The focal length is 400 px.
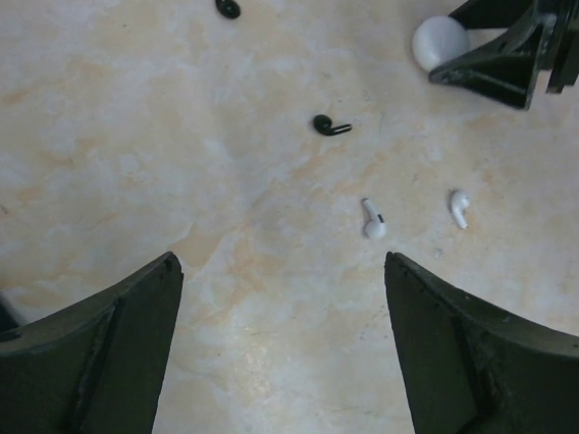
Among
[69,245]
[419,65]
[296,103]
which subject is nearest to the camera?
[69,245]

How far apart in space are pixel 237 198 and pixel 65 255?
130mm

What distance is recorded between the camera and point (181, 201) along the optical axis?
0.299 meters

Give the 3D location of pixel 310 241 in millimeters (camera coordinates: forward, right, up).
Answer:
(318, 17, -20)

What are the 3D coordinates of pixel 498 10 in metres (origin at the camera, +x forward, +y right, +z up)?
(0.312, 0.165, 0.163)

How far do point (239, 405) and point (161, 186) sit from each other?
0.175 m

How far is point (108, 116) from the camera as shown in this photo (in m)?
0.292

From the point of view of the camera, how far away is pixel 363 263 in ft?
1.068

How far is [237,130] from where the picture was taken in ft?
1.022

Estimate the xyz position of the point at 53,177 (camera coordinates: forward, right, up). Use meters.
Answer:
(0.282, -0.170, 0.028)

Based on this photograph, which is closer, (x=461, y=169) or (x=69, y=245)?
(x=69, y=245)

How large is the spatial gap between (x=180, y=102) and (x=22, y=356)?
0.271 meters

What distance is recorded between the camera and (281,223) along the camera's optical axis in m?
0.314

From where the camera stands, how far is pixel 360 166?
1.085 ft

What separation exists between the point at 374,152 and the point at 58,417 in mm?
301

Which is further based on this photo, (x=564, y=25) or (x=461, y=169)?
(x=461, y=169)

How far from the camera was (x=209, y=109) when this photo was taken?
308 mm

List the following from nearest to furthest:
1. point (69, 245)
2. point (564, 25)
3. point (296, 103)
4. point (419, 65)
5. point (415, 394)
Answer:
point (415, 394) → point (564, 25) → point (69, 245) → point (296, 103) → point (419, 65)

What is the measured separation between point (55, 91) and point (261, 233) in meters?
0.185

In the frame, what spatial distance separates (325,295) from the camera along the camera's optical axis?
0.317 m

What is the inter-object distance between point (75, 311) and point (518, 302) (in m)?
0.366

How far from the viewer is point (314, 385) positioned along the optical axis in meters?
0.311
